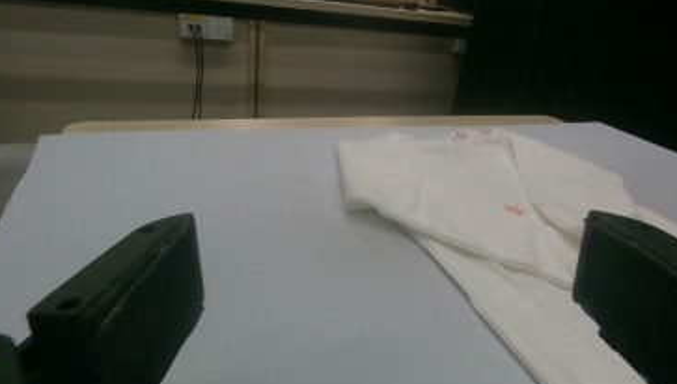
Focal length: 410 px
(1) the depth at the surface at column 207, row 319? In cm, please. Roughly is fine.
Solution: 21 cm
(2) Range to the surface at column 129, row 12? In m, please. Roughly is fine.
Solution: 1.26 m
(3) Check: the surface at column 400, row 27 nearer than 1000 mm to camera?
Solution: nope
